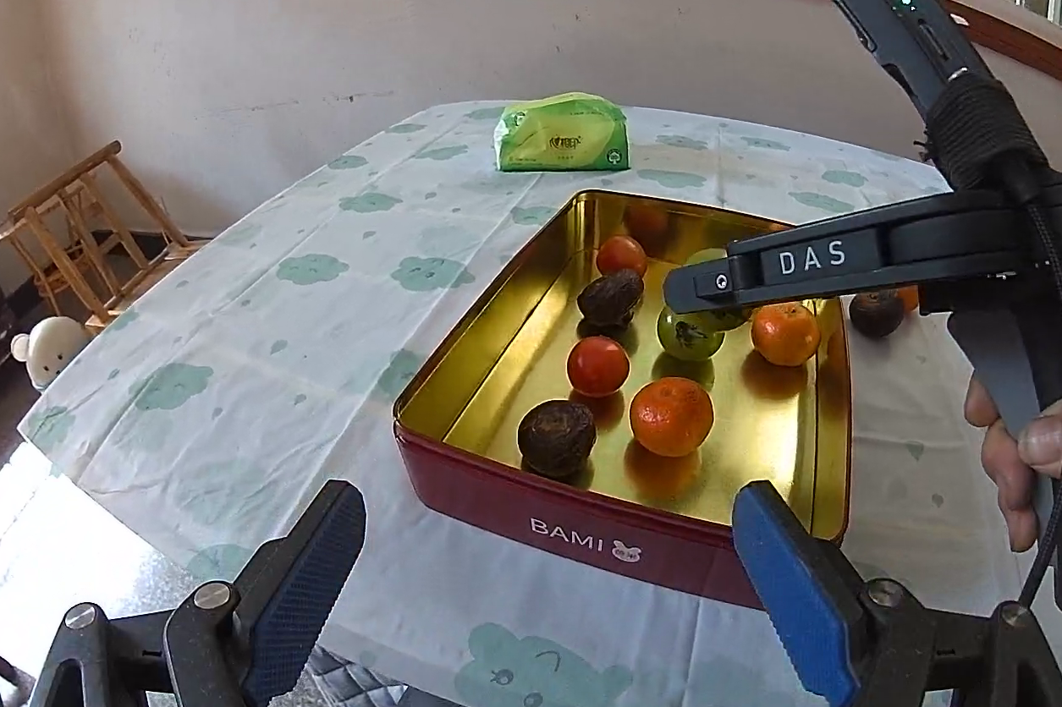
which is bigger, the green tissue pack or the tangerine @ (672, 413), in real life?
the green tissue pack
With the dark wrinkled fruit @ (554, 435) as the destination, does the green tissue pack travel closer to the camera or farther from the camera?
closer
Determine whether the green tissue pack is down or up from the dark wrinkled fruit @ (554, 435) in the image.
up
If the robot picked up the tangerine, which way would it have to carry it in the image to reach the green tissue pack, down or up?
up
